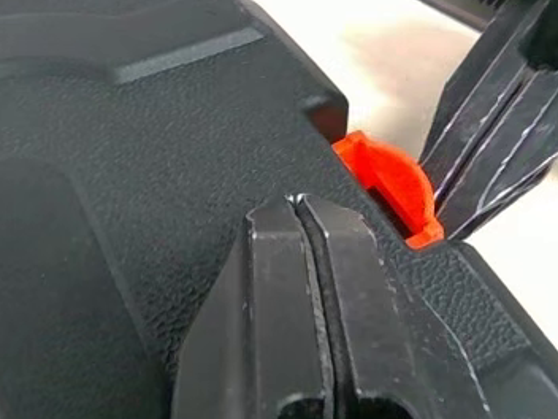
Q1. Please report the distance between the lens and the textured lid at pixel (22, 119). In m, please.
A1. About 0.118 meters.

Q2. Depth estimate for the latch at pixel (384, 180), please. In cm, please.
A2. About 11.7 centimeters.

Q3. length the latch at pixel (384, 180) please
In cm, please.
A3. About 2.7 centimeters.

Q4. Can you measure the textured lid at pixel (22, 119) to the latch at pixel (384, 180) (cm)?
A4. About 6.9 centimeters.

